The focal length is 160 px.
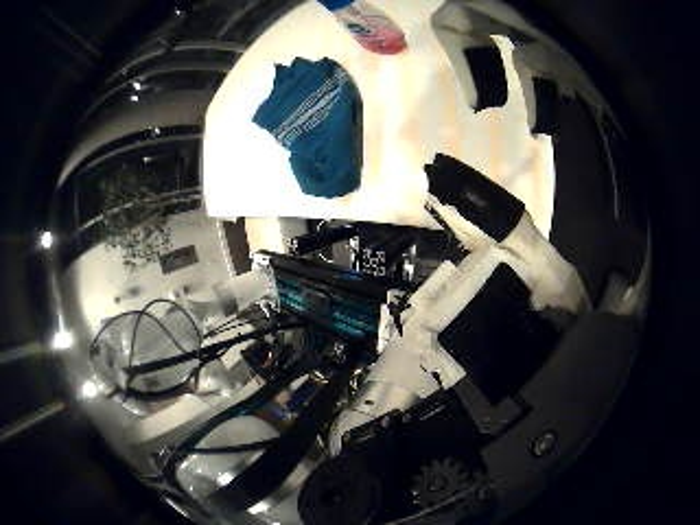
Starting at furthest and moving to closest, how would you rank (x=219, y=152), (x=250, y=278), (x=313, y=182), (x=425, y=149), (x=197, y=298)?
(x=197, y=298)
(x=219, y=152)
(x=250, y=278)
(x=313, y=182)
(x=425, y=149)

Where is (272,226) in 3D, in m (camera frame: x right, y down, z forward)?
(-0.587, -0.251, 1.203)

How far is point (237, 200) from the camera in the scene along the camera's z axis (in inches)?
24.00

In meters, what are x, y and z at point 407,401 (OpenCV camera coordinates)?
(0.064, 0.154, 0.137)

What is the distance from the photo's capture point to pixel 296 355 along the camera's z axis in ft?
1.820

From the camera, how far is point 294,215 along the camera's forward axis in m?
0.423

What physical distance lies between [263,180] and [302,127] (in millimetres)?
251

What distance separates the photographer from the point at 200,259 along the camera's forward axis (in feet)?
7.688

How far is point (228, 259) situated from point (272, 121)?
3.253 meters

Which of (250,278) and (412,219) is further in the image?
(250,278)

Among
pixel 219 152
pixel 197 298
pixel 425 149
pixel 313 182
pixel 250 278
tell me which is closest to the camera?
pixel 425 149

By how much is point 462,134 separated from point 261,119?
441 millimetres

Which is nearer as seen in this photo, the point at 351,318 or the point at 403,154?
the point at 403,154

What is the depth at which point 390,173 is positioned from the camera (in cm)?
26.0

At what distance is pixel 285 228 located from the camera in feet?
4.055

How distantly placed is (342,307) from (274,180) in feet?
1.296

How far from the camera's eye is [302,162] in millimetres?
301

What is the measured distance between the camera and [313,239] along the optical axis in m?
0.481

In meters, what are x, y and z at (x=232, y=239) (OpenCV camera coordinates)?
(-2.143, -0.359, 2.693)

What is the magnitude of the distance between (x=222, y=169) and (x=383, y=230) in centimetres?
87.3

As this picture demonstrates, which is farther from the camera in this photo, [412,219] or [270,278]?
[270,278]

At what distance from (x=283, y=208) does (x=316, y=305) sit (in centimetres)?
27.9

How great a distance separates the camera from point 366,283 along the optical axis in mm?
304
